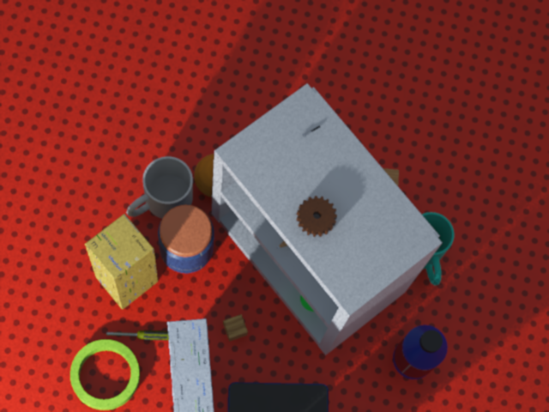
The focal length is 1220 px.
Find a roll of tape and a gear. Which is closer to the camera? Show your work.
Roll of tape: at (88, 353), depth ~ 177.5 cm
Gear: at (313, 222), depth ~ 155.9 cm
Comparison: 155.9 < 177.5
Closer to the camera: gear
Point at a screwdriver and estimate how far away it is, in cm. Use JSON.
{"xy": [145, 335], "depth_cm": 179.8}
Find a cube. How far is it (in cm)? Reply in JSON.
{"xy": [235, 327], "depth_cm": 179.5}
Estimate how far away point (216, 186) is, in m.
1.72
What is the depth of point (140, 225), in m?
1.86
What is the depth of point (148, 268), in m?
1.72
